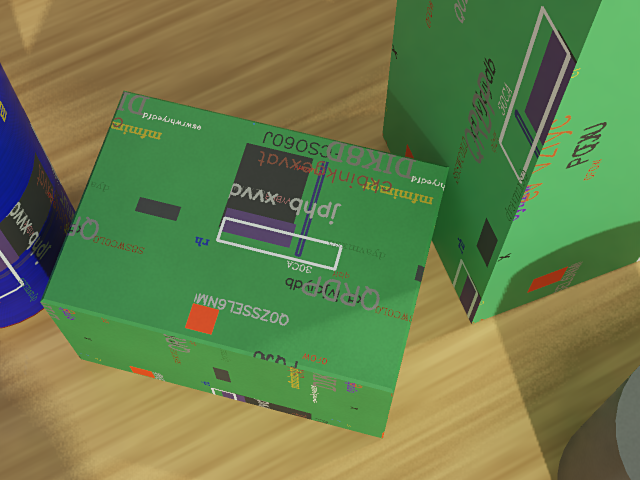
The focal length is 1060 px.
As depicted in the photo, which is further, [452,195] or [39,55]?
[39,55]

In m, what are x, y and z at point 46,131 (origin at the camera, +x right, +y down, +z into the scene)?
(-0.088, -0.035, 0.339)

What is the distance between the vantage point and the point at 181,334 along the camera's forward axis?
26.0cm

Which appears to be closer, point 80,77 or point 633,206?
point 633,206

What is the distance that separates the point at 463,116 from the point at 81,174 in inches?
5.35

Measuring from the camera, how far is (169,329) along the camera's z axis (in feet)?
0.854

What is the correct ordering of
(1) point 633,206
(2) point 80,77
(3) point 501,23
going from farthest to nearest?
(2) point 80,77, (1) point 633,206, (3) point 501,23

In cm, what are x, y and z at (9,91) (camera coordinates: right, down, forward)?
(-7.3, -3.5, 24.8)

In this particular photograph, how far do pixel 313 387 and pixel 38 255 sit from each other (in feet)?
0.275

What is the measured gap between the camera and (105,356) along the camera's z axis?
0.298 meters

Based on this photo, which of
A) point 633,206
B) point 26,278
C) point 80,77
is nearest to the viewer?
point 633,206

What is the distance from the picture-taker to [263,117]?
0.341 meters

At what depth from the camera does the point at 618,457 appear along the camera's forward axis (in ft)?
0.773

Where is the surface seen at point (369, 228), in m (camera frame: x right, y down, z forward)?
(0.013, -0.003, 0.271)

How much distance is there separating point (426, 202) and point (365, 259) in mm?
23

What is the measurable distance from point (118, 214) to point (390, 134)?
0.313ft

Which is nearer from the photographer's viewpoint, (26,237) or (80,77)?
(26,237)

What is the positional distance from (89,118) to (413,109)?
0.111 m

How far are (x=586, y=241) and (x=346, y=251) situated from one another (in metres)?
0.066

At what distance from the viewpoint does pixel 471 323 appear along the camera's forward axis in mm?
312

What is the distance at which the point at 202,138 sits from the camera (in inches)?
11.07

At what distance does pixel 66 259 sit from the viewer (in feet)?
0.878

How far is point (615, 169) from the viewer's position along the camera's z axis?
9.45 inches
